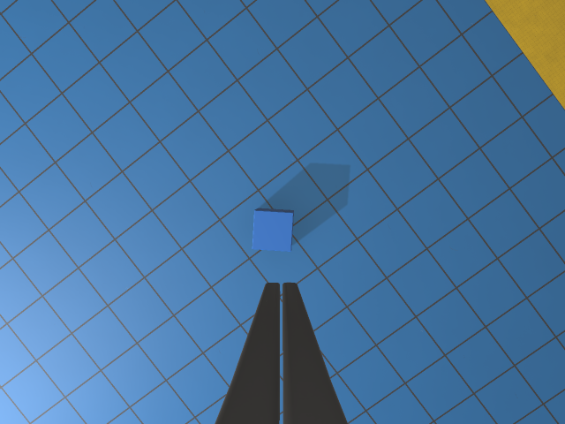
Q: Say whether the spot at 538,202 is located less than 30 cm from the camera that shot this.
A: No.
Q: Please report the distance between the lens and the spot at 362,368. Answer in centimetres.
A: 45.5 cm.
Q: Need depth of the spot at 388,18 from the camera. Answer in centimetres.
A: 43.0 cm.
Q: depth of the cube at 273,230
Answer in centimetres.
A: 40.8 cm.
Q: Give me the depth of the spot at 230,371. Answer in centimetres.
A: 46.2 cm.
Q: Are the camera and the spot at 479,59 separated by more than 92 cm?
A: No.
